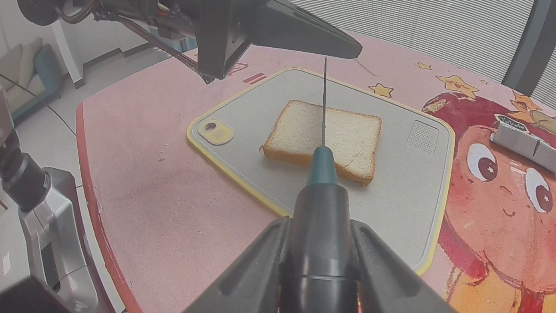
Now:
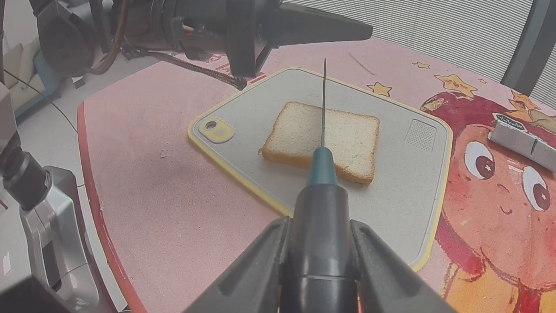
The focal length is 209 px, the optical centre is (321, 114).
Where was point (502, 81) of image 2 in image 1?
[503, 81]
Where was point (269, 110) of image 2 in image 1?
[269, 112]
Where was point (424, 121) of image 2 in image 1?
[426, 122]
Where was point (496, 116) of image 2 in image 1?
[498, 117]
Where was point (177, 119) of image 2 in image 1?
[176, 120]
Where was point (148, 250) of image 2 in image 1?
[147, 254]
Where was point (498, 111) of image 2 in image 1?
[500, 112]
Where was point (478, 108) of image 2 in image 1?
[480, 108]
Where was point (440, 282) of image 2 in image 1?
[443, 286]
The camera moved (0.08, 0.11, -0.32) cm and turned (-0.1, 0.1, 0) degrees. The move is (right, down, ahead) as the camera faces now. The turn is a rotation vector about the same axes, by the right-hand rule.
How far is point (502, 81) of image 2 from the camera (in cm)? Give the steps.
Same point in image 1: (503, 81)
Lens distortion: too large to triangulate
Depth by eye: about 65.8 cm
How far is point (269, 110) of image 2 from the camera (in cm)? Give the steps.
Same point in image 1: (269, 112)
Lens distortion: small
Without the rotation = (269, 112) rotated by (0.1, -0.1, 0) degrees = (269, 112)
Shift in y = 112 - 110 = 2 px, too small to triangulate
Depth by eye: about 24.3 cm
